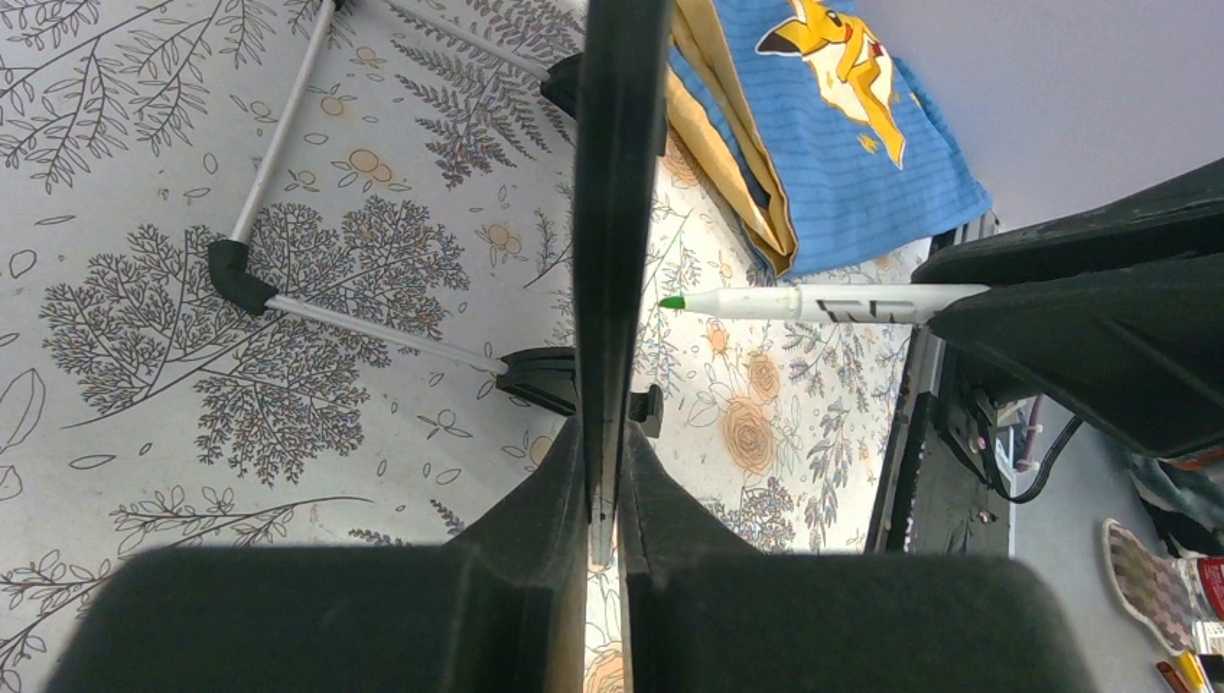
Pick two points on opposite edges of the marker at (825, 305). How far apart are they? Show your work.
Actual size ~ 7.3 cm
Edges: (660, 305), (950, 305)
Size in pixels = 950 - 660 = 290 px
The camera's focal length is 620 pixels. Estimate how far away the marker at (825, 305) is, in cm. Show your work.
Depth = focal length * actual size / size in pixels = 620 * 7.3 / 290 = 15.6 cm
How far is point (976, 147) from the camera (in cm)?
70.4
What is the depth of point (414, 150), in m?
0.26
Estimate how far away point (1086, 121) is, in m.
0.64
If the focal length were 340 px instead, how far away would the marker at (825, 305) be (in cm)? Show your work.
Depth = focal length * actual size / size in pixels = 340 * 7.3 / 290 = 8.6 cm
